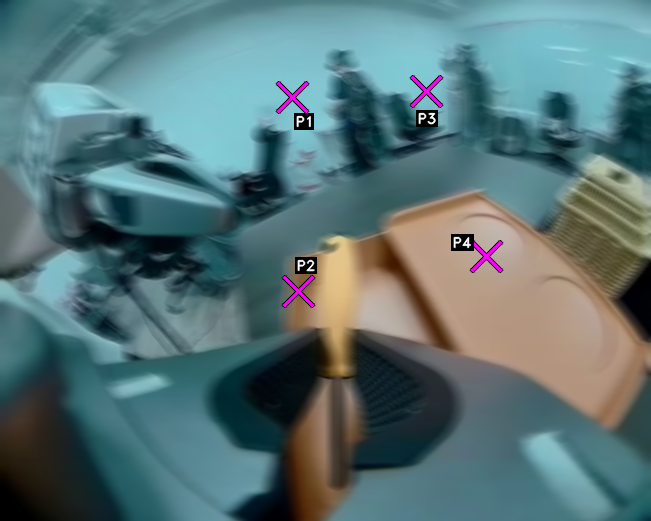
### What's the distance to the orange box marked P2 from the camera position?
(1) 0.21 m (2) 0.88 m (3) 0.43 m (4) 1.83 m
1

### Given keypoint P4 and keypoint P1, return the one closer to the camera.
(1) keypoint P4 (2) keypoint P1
1

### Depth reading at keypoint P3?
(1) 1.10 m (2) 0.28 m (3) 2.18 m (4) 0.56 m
3

